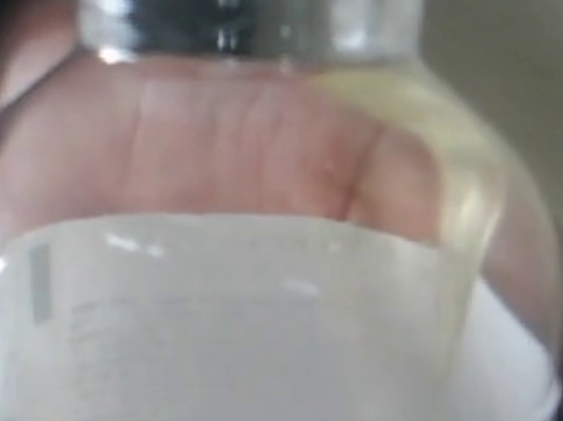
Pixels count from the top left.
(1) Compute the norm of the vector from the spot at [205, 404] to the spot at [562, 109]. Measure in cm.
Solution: Approx. 10.8 centimetres
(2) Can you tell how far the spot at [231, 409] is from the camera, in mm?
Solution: Approx. 79 millimetres
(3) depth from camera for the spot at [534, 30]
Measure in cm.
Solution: Approx. 16.0 centimetres
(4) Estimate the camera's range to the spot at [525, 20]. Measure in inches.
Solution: Approx. 6.3 inches
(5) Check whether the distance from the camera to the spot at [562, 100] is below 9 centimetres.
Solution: Nope
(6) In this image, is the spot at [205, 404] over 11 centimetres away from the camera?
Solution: Nope
